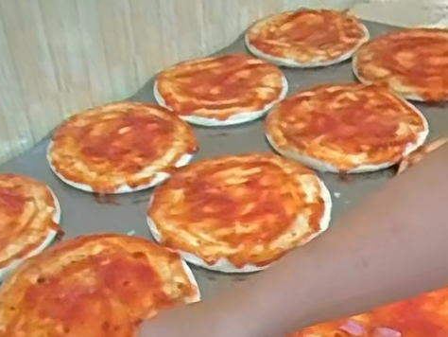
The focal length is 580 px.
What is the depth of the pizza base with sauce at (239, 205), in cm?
67.1
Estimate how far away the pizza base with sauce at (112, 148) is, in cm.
82.5
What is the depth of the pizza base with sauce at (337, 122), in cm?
77.6
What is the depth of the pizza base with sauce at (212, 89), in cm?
92.2
